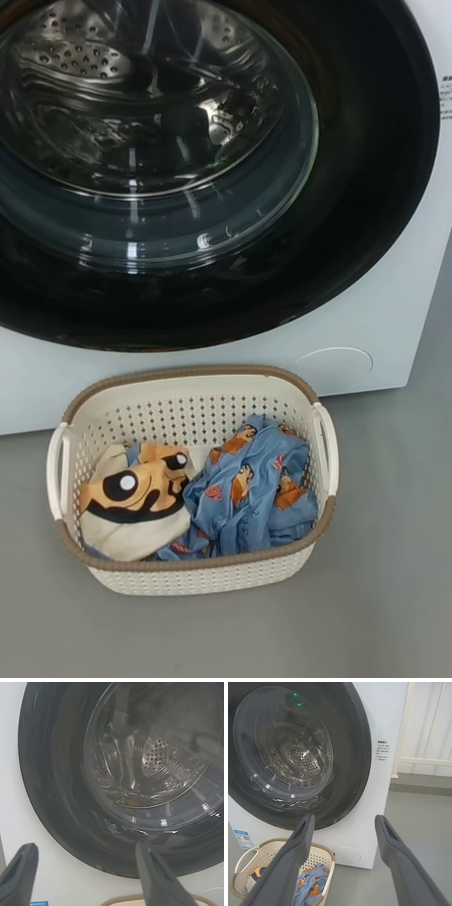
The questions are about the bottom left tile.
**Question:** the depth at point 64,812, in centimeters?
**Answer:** 39.9 cm

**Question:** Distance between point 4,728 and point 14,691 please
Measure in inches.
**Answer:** 2.1 in

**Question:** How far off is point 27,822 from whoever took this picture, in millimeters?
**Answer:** 428 mm

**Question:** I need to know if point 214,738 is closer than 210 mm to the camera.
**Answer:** no

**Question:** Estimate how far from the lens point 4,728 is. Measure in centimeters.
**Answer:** 35.1 cm

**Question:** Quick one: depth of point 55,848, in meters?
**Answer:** 0.463 m

